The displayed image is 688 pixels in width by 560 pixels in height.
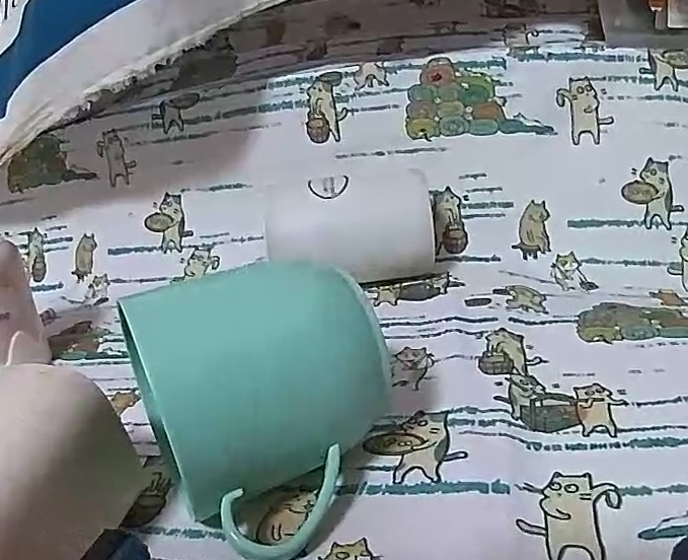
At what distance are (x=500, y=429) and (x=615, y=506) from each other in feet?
0.215

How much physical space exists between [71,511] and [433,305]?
0.257m

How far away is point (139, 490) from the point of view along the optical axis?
244 millimetres

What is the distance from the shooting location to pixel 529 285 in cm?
41.3

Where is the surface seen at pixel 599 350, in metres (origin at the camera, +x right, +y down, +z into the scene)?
(0.137, 0.036, 0.314)

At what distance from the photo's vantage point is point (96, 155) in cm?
53.6

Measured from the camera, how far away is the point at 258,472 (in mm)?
213

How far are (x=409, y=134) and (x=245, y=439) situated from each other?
32.2 cm

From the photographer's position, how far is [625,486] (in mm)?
215

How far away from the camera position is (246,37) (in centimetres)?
62.1

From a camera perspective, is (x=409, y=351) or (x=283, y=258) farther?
(x=283, y=258)

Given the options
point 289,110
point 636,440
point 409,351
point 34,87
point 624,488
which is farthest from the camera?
point 289,110

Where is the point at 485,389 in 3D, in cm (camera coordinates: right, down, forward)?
(6.8, 5.2, 28.9)

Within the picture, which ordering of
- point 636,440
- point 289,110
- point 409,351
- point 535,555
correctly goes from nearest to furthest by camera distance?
1. point 535,555
2. point 636,440
3. point 409,351
4. point 289,110

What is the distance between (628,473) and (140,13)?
39.8 centimetres

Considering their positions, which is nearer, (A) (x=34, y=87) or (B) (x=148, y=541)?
(B) (x=148, y=541)

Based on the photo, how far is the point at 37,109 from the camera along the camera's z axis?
42.8 cm

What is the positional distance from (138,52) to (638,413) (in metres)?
0.377

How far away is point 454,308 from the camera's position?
38.4cm

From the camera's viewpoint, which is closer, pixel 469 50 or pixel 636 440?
pixel 636 440

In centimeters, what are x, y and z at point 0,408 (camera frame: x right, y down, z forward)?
(-13.2, 4.4, 20.8)

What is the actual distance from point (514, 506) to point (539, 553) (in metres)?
0.025

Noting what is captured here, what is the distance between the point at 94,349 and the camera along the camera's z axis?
421 millimetres
